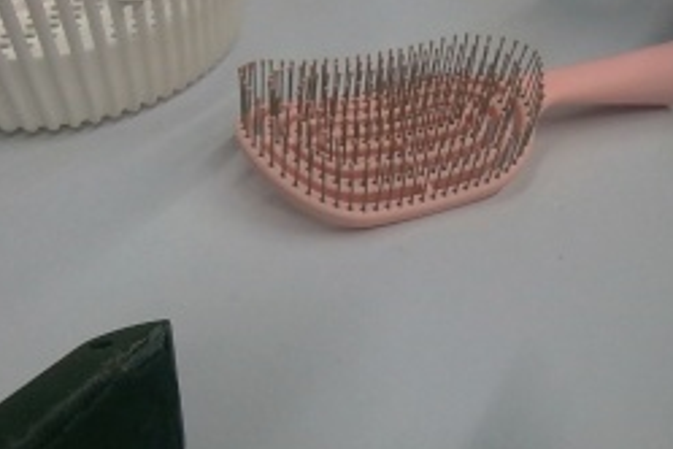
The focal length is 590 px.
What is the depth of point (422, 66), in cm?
27.2
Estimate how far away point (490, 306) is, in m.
0.199
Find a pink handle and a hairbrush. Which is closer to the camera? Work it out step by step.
Pink handle: at (650, 77), depth ≈ 27.2 cm
Hairbrush: at (387, 133), depth ≈ 23.0 cm
Depths: 23.0 < 27.2
Closer to the camera: hairbrush
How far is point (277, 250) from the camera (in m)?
0.200
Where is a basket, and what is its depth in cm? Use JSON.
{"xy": [1, 52], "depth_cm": 18.6}
